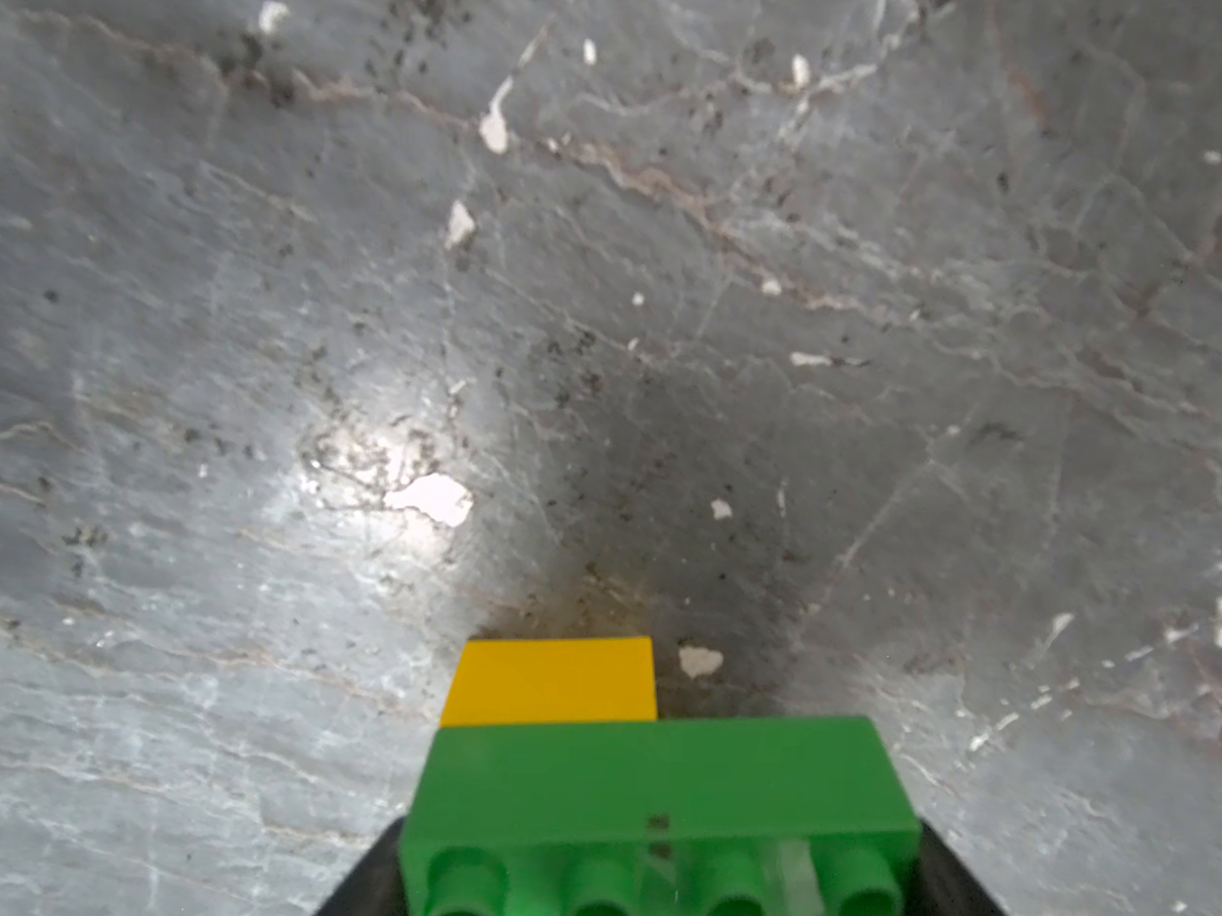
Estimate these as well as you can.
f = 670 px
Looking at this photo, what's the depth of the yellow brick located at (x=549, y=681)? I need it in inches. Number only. 4.0
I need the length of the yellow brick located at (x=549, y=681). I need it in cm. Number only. 3.1
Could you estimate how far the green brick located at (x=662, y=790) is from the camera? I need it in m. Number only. 0.095
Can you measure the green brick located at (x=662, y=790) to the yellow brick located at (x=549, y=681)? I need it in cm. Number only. 2.3
